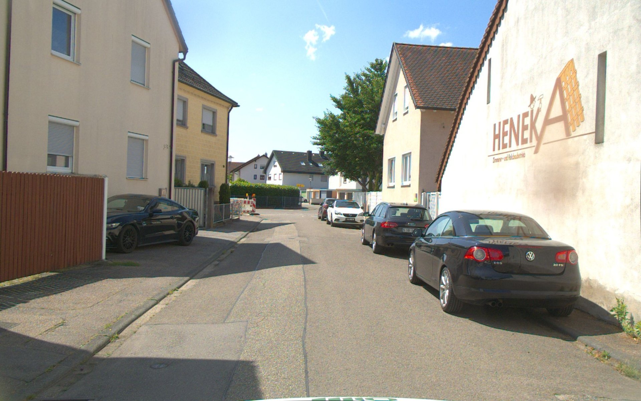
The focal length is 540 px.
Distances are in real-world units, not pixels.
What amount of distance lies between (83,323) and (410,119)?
19.2m

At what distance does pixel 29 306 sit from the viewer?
699 centimetres

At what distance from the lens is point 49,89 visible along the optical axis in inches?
536

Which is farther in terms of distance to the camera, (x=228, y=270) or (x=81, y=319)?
(x=228, y=270)

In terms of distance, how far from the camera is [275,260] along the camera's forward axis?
1280cm

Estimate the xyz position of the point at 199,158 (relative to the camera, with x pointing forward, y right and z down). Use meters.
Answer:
(29.39, -6.86, -2.03)

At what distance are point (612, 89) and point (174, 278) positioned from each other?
7.74 metres

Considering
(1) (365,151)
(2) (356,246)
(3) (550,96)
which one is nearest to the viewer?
(3) (550,96)

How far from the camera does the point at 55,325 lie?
6.27m

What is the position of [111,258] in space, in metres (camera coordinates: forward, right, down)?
(11.82, -4.71, 1.28)

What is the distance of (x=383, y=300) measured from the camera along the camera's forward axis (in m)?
8.14

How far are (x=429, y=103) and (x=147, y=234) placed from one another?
12.5m

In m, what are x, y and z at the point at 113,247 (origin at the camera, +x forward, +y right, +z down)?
(12.55, -4.94, 1.11)

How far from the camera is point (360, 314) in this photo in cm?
714

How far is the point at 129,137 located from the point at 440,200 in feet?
33.6

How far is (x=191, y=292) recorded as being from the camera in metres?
8.76

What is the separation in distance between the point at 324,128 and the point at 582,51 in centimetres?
3354

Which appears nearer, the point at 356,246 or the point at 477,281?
the point at 477,281

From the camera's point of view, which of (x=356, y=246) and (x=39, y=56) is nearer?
(x=39, y=56)

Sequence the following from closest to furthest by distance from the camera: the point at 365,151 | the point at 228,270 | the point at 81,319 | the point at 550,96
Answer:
the point at 81,319 → the point at 550,96 → the point at 228,270 → the point at 365,151

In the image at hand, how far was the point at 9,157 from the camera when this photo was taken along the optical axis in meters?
12.4

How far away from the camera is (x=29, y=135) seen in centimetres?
1303

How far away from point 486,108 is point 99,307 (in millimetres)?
9390
